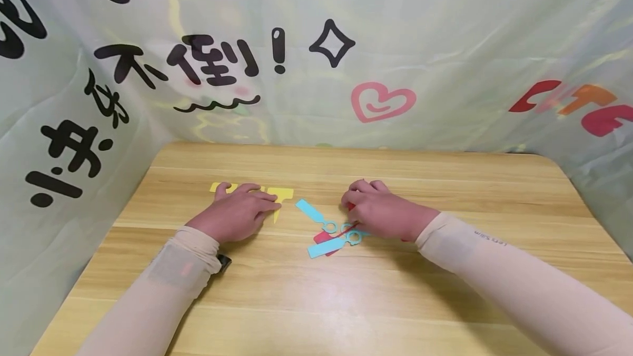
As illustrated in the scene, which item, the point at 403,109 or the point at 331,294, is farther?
the point at 403,109

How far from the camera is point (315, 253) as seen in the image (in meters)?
0.467

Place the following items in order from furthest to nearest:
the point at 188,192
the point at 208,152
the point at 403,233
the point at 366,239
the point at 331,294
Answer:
the point at 208,152 → the point at 188,192 → the point at 366,239 → the point at 331,294 → the point at 403,233

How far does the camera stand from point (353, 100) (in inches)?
18.99

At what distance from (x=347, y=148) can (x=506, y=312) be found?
1.497 ft

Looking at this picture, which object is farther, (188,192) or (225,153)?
(225,153)

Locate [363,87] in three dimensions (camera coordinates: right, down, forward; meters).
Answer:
(0.086, -0.186, 0.454)

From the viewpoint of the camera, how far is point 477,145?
0.621 metres

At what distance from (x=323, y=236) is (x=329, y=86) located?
0.321 meters

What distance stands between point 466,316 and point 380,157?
0.385 meters

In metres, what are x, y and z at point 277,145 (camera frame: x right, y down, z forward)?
(-0.102, -0.094, 0.646)

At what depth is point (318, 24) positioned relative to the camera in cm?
36.1

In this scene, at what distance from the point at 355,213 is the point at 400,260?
133 mm

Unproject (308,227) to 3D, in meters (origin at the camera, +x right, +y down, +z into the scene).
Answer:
(-0.015, 0.111, 0.503)

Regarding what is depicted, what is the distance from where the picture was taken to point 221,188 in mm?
473

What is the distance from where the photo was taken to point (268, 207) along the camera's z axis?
476 millimetres

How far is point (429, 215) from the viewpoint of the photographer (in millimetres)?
371

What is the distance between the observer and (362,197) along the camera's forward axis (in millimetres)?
438

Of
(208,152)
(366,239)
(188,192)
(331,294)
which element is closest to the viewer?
(331,294)

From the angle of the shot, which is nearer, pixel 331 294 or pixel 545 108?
pixel 331 294

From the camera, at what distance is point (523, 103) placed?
488mm

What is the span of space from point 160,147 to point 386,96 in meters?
0.559

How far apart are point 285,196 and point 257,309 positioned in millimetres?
240
